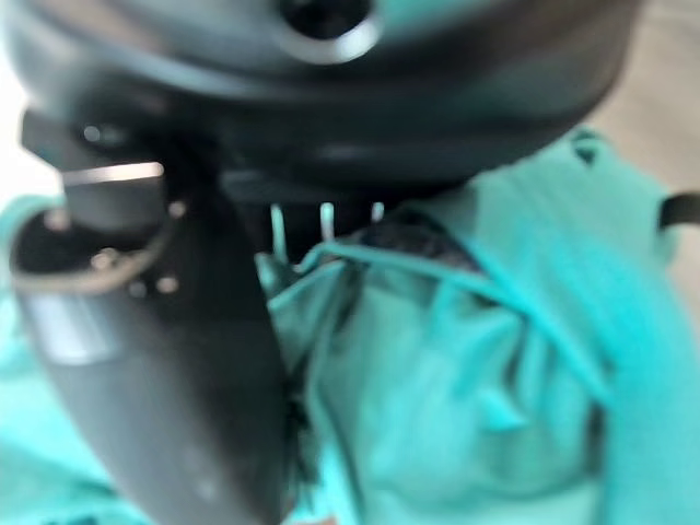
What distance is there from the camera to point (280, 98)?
0.067 metres

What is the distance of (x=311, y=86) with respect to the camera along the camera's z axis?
0.066 meters

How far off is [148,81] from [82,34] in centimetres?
1.1

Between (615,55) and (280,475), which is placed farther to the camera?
(280,475)

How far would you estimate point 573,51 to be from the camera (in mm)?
68

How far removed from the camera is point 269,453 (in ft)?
0.300

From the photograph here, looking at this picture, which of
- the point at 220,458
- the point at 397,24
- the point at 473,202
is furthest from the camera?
the point at 473,202

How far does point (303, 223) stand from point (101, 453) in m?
0.093

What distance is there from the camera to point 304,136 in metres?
0.078

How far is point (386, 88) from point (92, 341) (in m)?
0.072

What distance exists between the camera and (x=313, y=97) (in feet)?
0.220

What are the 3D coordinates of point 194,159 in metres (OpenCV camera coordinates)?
(-0.032, -0.024, 0.068)

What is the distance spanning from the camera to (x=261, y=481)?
9.6cm

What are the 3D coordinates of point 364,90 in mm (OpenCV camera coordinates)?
(3, -37, 67)

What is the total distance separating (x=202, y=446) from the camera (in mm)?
81

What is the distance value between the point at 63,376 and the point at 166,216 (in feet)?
0.121

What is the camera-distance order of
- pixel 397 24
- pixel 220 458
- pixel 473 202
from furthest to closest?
pixel 473 202 → pixel 220 458 → pixel 397 24

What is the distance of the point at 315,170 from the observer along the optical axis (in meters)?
0.091

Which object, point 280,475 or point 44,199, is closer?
point 280,475

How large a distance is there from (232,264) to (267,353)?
1.00 inches

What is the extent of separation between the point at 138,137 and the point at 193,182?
0.017 m

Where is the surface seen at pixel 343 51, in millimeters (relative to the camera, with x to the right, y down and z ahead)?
(-1, -41, 61)

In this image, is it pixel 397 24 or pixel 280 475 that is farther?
pixel 280 475
